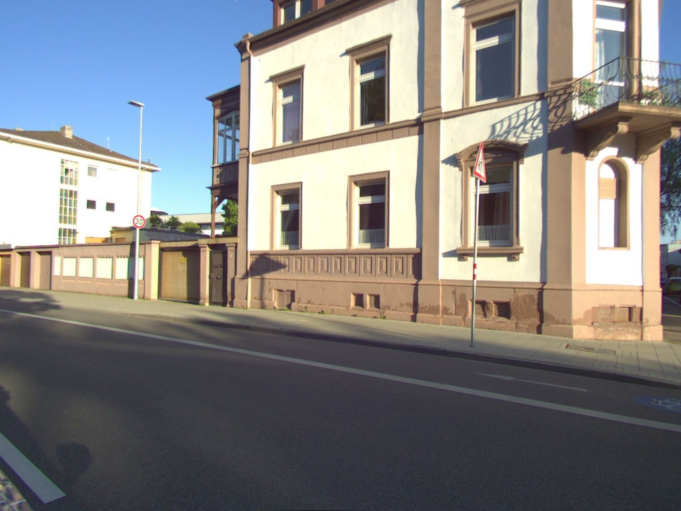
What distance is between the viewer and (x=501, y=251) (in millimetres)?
10344

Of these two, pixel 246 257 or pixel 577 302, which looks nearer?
pixel 577 302

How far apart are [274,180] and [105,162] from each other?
27755mm

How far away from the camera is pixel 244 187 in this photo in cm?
1524

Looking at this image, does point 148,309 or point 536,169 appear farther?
point 148,309

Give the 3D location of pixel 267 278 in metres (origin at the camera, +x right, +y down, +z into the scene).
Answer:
(-2.51, 0.77, 14.48)

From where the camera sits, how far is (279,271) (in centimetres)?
1431

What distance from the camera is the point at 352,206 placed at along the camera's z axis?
12901 mm

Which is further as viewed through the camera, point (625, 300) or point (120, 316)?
point (120, 316)

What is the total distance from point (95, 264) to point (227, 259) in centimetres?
981

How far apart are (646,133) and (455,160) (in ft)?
13.4

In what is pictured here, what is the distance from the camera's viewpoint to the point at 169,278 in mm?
18309

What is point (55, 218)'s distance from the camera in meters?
32.2

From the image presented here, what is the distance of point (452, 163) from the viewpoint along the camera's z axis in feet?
36.6

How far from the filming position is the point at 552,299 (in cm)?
975

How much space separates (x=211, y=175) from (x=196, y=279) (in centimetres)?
417

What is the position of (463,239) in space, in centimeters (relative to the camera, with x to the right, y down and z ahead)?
(312, -40, 1097)

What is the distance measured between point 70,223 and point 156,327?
29.7 metres

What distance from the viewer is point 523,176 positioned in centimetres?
1024

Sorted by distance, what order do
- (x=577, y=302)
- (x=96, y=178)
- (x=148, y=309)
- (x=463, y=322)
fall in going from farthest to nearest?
(x=96, y=178)
(x=148, y=309)
(x=463, y=322)
(x=577, y=302)

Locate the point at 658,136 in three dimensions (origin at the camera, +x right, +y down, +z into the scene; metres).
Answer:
(6.84, -2.48, 9.50)

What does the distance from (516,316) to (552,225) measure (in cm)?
217

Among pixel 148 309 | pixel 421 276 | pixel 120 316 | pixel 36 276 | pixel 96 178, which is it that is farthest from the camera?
pixel 96 178
